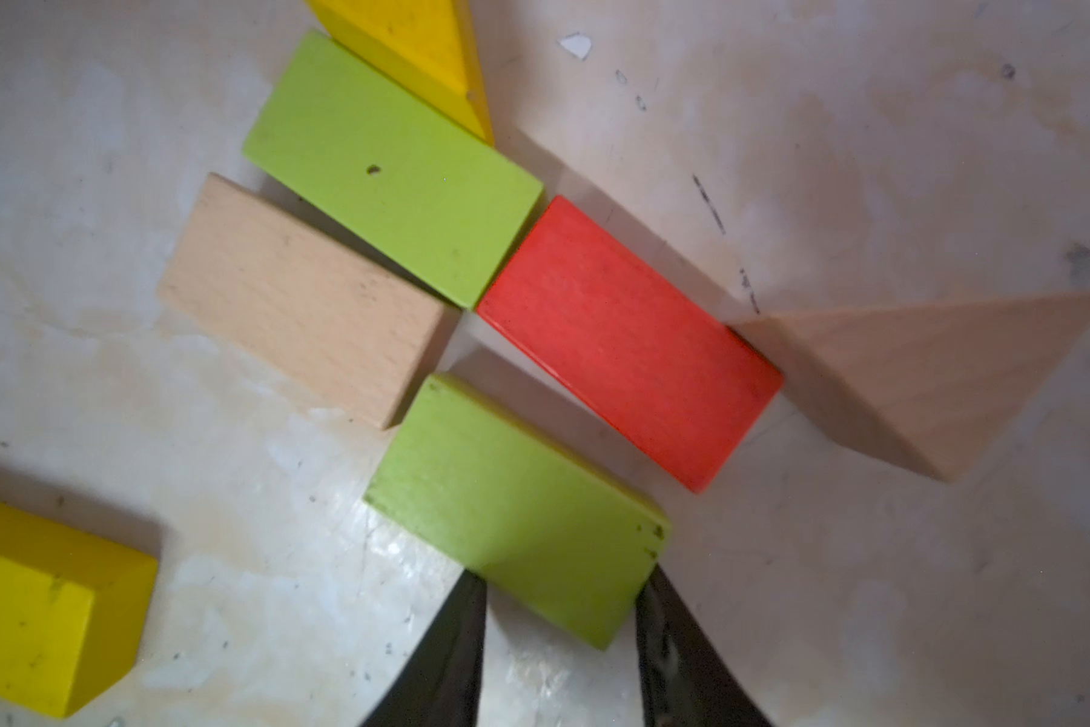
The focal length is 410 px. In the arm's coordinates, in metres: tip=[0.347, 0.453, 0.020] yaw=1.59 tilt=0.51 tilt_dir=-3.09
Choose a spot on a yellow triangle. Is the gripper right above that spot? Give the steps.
Yellow triangle: at (418, 43)
Going straight down, the gripper lands at: (551, 590)
Gap right in the image ≈ -0.024 m
Gap up in the image ≈ 0.102 m
Image right, in the arm's axes = (cos(yaw), sin(yaw)) = (cos(1.59), sin(1.59)) = (-0.019, 1.000)
Image up, in the arm's axes = (-sin(yaw), cos(yaw)) = (-1.000, -0.019)
Move = gap right * image right + gap up * image up = -0.024 * (-0.019, 1.000) + 0.102 * (-1.000, -0.019) = (-0.102, -0.026) m
New position = tip + move = (0.347, 0.453) + (-0.102, -0.026) = (0.245, 0.427) m
Distance to move = sqrt((-0.102)^2 + (-0.026)^2) = 0.105 m
Lined up (within 0.02 m)? 0.105 >= 0.02, so no
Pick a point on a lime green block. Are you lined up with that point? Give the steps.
Lime green block: at (518, 510)
Going straight down, the gripper lands at: (551, 590)
Gap right in the image ≈ -0.007 m
Gap up in the image ≈ 0.020 m
Image right, in the arm's axes = (cos(yaw), sin(yaw)) = (cos(1.59), sin(1.59)) = (-0.019, 1.000)
Image up, in the arm's axes = (-sin(yaw), cos(yaw)) = (-1.000, -0.019)
Move = gap right * image right + gap up * image up = -0.007 * (-0.019, 1.000) + 0.020 * (-1.000, -0.019) = (-0.020, -0.007) m
New position = tip + move = (0.347, 0.453) + (-0.020, -0.007) = (0.327, 0.446) m
Distance to move = sqrt((-0.020)^2 + (-0.007)^2) = 0.021 m
Lined up (within 0.02 m)? 0.021 >= 0.02, so no
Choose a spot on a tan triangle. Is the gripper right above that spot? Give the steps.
Tan triangle: at (936, 383)
Going straight down, the gripper lands at: (551, 590)
Gap right in the image ≈ 0.067 m
Gap up in the image ≈ 0.046 m
Image right, in the arm's axes = (cos(yaw), sin(yaw)) = (cos(1.59), sin(1.59)) = (-0.019, 1.000)
Image up, in the arm's axes = (-sin(yaw), cos(yaw)) = (-1.000, -0.019)
Move = gap right * image right + gap up * image up = 0.067 * (-0.019, 1.000) + 0.046 * (-1.000, -0.019) = (-0.047, 0.066) m
New position = tip + move = (0.347, 0.453) + (-0.047, 0.066) = (0.300, 0.519) m
Distance to move = sqrt((-0.047)^2 + 0.066^2) = 0.081 m
Lined up (within 0.02 m)? 0.081 >= 0.02, so no
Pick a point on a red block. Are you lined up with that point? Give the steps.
Red block: at (627, 340)
Going straight down, the gripper lands at: (551, 590)
Gap right in the image ≈ 0.016 m
Gap up in the image ≈ 0.054 m
Image right, in the arm's axes = (cos(yaw), sin(yaw)) = (cos(1.59), sin(1.59)) = (-0.019, 1.000)
Image up, in the arm's axes = (-sin(yaw), cos(yaw)) = (-1.000, -0.019)
Move = gap right * image right + gap up * image up = 0.016 * (-0.019, 1.000) + 0.054 * (-1.000, -0.019) = (-0.054, 0.015) m
New position = tip + move = (0.347, 0.453) + (-0.054, 0.015) = (0.293, 0.468) m
Distance to move = sqrt((-0.054)^2 + 0.015^2) = 0.056 m
Lined up (within 0.02 m)? 0.056 >= 0.02, so no
